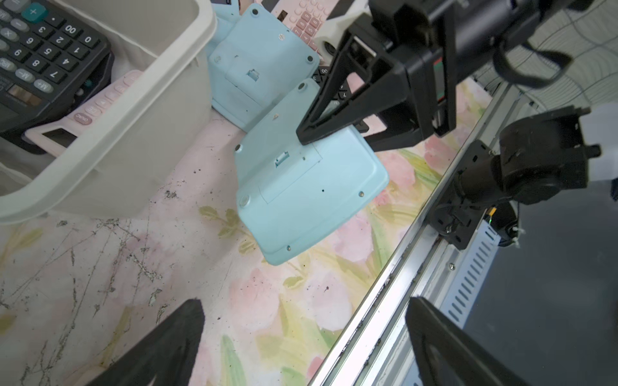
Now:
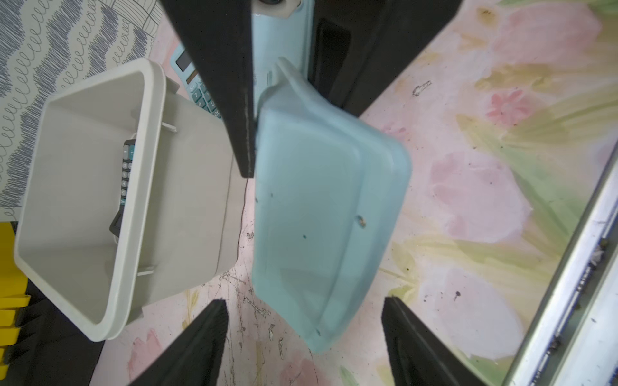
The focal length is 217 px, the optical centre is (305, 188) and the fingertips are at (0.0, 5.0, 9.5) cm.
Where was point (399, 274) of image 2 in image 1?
[297, 267]
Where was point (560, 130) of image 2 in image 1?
[392, 216]
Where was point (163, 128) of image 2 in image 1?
[193, 60]
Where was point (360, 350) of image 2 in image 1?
[247, 321]
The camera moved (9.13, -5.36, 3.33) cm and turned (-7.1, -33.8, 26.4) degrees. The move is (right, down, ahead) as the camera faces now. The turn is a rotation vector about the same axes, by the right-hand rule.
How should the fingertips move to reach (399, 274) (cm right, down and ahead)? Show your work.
Match in image 1: (297, 267)
Lens distortion: small
Without the rotation = (297, 267) rotated by (7.1, 33.8, -26.4) degrees = (471, 213)
Shift in x = 471 - 399 = 72 px
Pixels from centre = 471 - 305 = 166 px
Depth = (focal length · move right - pixels from centre · move ahead) / shift = (217 · 9.13 - 166 · 3.33) / 72 = (1981.21 - 552.78) / 72 = 1428.43 / 72 = 19.8 cm
Right of the camera ≈ 8.7 cm
Down from the camera ≈ 7.4 cm
Offset = (right, down, depth) - fingertips = (8.7, 7.4, 19.8) - (0.0, 5.0, 9.5) = (8.7, 2.4, 10.3) cm
Is that point where the fingertips would close? no
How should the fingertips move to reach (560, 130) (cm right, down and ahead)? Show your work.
Match in image 1: (392, 216)
Lens distortion: small
Without the rotation = (392, 216) rotated by (7.1, 33.8, -26.4) degrees = (616, 86)
Shift in x = 616 - 560 = 56 px
Pixels from centre = 616 - 305 = 311 px
Depth = (focal length · move right - pixels from centre · move ahead) / shift = (217 · 9.13 - 311 · 3.33) / 56 = (1981.21 - 1035.63) / 56 = 945.58 / 56 = 16.9 cm
Right of the camera ≈ 19.9 cm
Down from the camera ≈ -4.2 cm
Offset = (right, down, depth) - fingertips = (19.9, -4.2, 16.9) - (0.0, 5.0, 9.5) = (19.9, -9.2, 7.4) cm
Is that point where the fingertips would close? no
